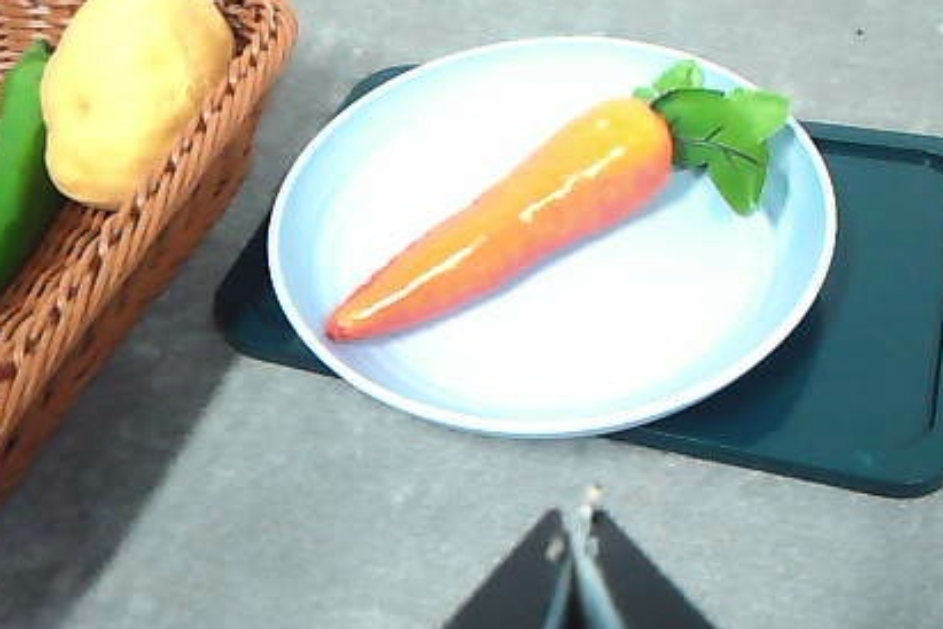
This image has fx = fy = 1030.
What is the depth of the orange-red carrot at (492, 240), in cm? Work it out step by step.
True span ≈ 13.5 cm
Opposite edges: (344, 339), (667, 124)
Span in pixels = sqrt((667 - 344)^2 + (339 - 124)^2) = 388 px
Depth = focal length * true span / span in pixels = 1030 * 13.5 / 388 = 35.8 cm
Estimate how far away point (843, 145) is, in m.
0.41
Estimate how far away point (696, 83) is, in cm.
38.6
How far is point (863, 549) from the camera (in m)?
0.31
